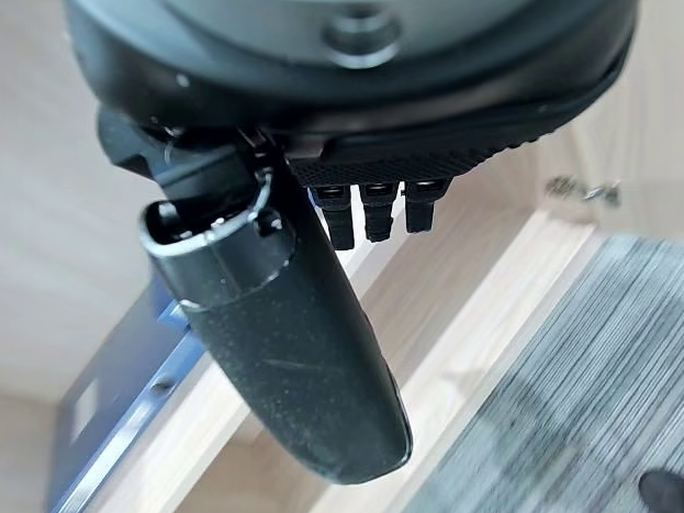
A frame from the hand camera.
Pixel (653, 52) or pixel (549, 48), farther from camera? pixel (653, 52)
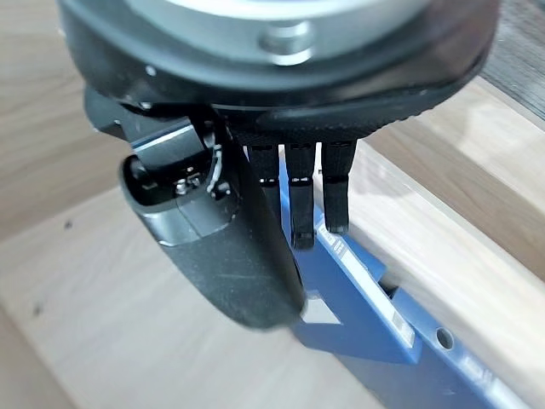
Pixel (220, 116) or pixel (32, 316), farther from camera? pixel (32, 316)
